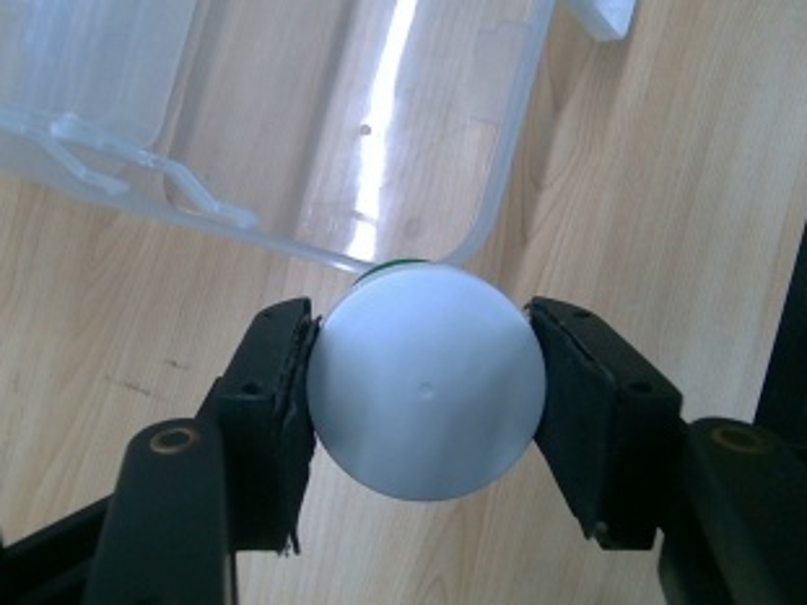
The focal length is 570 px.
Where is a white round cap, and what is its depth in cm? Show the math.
Location: (426, 382)
Edges: (342, 301), (507, 466)
Apparent size = sqrt((507 - 342)^2 + (466 - 301)^2) = 233 px
Physical size: about 3.8 cm
Distance = focal length * physical size / apparent size = 570 * 3.8 / 233 = 9.3 cm
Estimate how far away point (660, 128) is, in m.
0.282
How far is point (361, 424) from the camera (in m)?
0.092
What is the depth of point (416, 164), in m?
0.298
